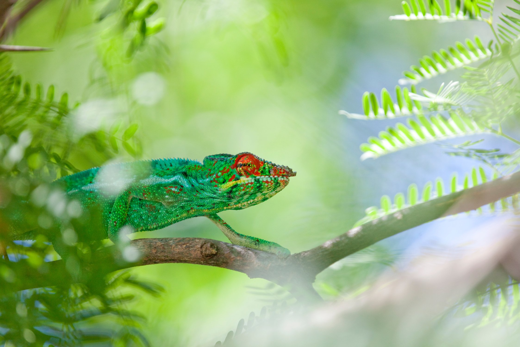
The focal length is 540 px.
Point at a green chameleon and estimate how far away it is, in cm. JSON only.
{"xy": [172, 193], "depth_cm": 34.5}
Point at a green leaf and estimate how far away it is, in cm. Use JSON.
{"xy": [420, 134], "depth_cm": 30.8}
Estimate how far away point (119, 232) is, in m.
0.334
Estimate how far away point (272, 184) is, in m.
0.314
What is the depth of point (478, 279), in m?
0.239
